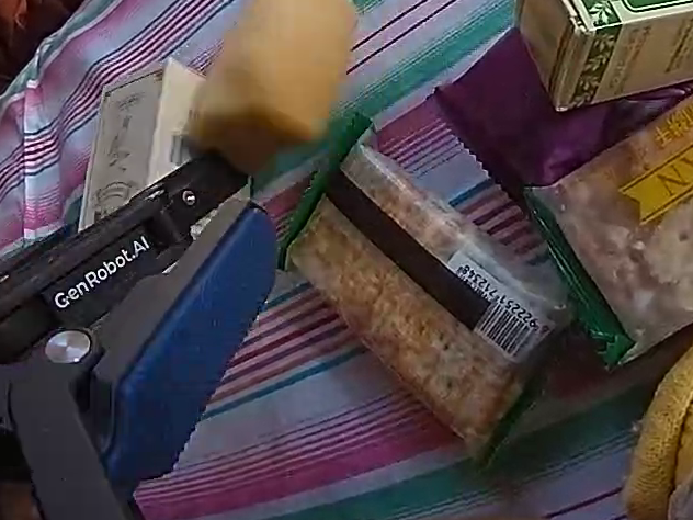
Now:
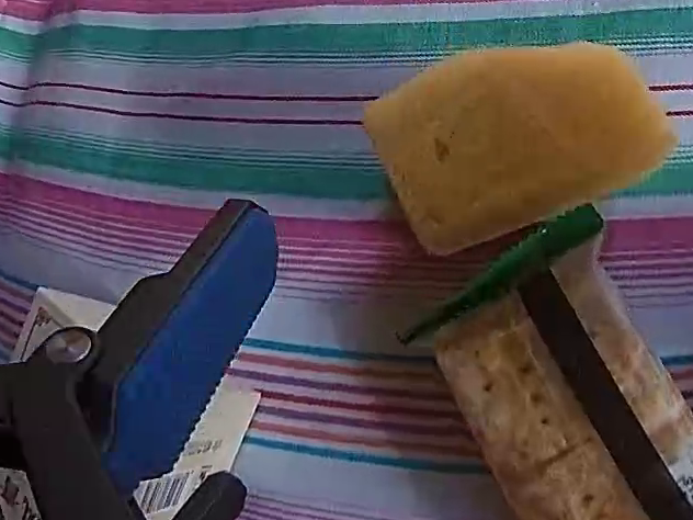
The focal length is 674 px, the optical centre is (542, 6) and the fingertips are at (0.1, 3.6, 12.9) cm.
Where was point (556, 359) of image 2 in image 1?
[354, 223]
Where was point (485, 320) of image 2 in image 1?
[311, 224]
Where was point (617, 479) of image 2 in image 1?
[418, 291]
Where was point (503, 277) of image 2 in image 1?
[317, 193]
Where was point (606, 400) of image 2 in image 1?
[392, 235]
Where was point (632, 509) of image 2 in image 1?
[437, 312]
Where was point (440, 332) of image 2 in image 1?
[291, 247]
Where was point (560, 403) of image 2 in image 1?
[366, 252]
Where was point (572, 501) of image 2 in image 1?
[397, 323]
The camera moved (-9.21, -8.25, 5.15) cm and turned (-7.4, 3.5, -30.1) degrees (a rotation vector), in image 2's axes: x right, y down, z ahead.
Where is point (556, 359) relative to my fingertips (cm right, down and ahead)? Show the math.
Match in image 1: (354, 223)
Lens distortion: too large to triangulate
Estimated depth: about 14.4 cm
Right of the camera: about 0.3 cm
Down from the camera: about 8.3 cm
Offset = (right, down, depth) - fingertips = (0.3, 8.3, 14.4) - (0.1, 3.6, 12.9) = (0.2, 4.7, 1.5) cm
If I closed now, would that point be between the fingertips? no
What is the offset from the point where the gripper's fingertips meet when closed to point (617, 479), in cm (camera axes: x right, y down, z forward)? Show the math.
Match in image 1: (418, 291)
Lens distortion: too large to triangulate
Estimated depth: about 12.8 cm
Right of the camera: about 1.8 cm
Down from the camera: about 11.0 cm
Offset = (right, down, depth) - fingertips = (1.8, 11.0, 12.8) - (0.1, 3.6, 12.9) = (1.7, 7.4, -0.1) cm
If I closed now, would that point be between the fingertips? no
